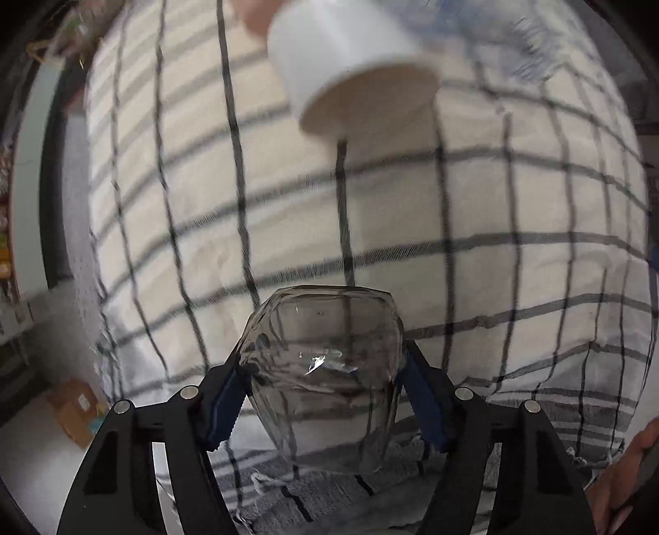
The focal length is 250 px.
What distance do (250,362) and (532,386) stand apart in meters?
0.190

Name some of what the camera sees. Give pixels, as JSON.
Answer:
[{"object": "blurred white cylindrical cup", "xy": [349, 61]}]

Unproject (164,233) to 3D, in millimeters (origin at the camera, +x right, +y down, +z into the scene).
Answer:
(-100, -29, 131)

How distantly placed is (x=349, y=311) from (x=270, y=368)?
0.038 m

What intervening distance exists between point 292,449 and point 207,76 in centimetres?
21.6

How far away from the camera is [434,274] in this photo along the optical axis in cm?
11.8

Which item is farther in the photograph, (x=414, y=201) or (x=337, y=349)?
(x=414, y=201)

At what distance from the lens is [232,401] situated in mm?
80

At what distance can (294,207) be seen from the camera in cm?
11.8

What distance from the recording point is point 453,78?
88mm

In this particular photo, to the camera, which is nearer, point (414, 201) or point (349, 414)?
point (349, 414)

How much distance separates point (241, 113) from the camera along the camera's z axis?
108 millimetres

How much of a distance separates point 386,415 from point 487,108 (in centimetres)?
15.6

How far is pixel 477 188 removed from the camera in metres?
0.103

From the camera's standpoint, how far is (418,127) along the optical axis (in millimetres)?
100

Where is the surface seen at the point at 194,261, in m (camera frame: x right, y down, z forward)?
(-0.077, -0.011, 0.133)

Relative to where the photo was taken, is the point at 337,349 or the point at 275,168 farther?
the point at 275,168

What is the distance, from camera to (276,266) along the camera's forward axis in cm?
12.7
